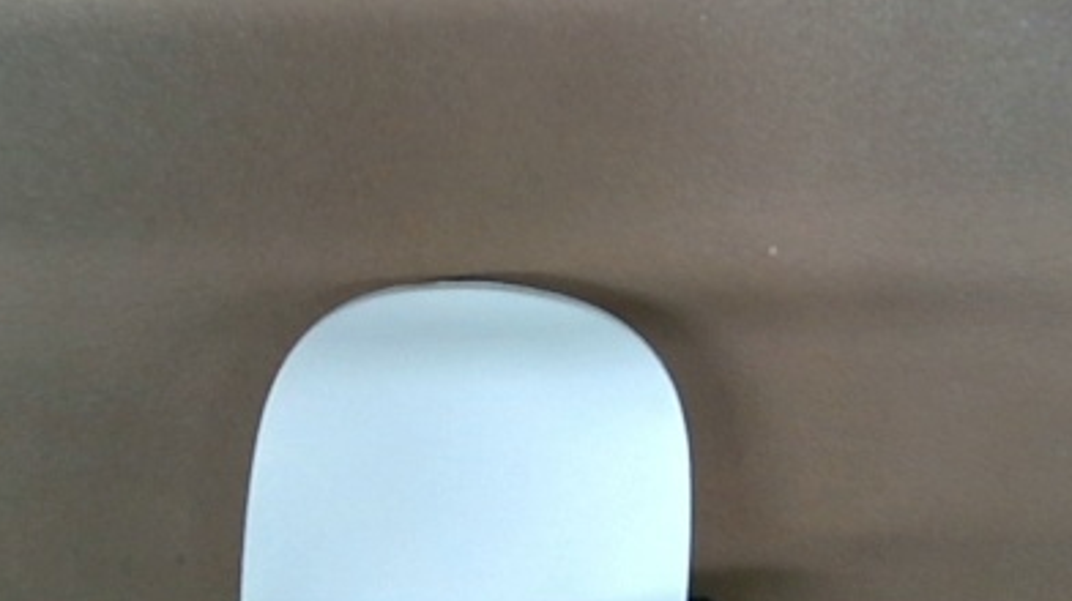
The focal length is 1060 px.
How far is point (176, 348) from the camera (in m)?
0.148
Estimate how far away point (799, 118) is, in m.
0.139
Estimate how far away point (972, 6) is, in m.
0.135
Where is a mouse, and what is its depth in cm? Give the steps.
Pixel: (466, 550)
Opposite edges: (242, 587), (687, 587)
Size in the image = 687 - 242 = 445 px
True size ≈ 5.9 cm
Distance = focal length * true size / size in the image = 1060 * 5.9 / 445 = 14.1 cm
